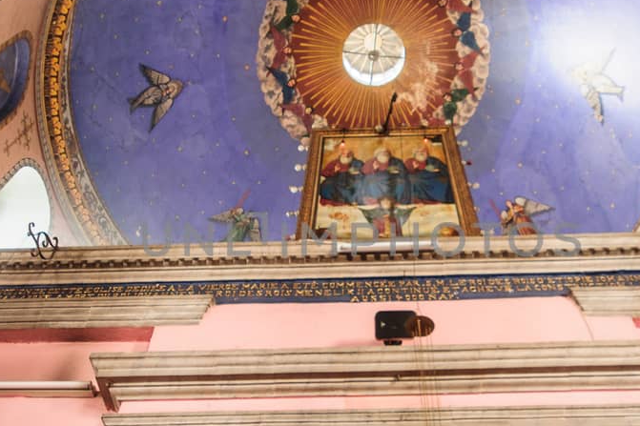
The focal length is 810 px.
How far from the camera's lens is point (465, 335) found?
7480mm

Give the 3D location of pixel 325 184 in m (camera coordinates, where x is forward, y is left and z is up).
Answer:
(11.13, -0.09, 0.39)

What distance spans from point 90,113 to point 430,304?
7830 millimetres

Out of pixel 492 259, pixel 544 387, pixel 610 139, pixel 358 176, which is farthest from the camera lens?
pixel 610 139

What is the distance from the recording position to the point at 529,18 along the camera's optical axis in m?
13.8

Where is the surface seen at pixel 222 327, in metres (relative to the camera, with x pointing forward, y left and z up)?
(7.86, 0.93, -1.11)

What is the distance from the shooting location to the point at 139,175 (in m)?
13.9

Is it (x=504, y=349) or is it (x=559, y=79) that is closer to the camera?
(x=504, y=349)

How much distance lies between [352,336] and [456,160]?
4598mm

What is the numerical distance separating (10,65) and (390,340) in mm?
8071

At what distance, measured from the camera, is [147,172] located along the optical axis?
45.8 feet

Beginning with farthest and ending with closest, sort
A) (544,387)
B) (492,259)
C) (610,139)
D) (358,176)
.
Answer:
(610,139), (358,176), (492,259), (544,387)

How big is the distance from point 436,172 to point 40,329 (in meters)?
5.65

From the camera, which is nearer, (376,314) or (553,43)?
(376,314)

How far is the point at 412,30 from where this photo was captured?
14259 millimetres

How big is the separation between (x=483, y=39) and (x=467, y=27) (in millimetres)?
344

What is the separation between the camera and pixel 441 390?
6736 millimetres

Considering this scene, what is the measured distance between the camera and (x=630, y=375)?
21.6ft

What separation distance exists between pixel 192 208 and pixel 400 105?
4090 mm

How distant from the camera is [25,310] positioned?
321 inches

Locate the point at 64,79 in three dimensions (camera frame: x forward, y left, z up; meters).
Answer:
(13.21, 4.07, 2.13)

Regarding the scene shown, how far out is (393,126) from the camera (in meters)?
13.7
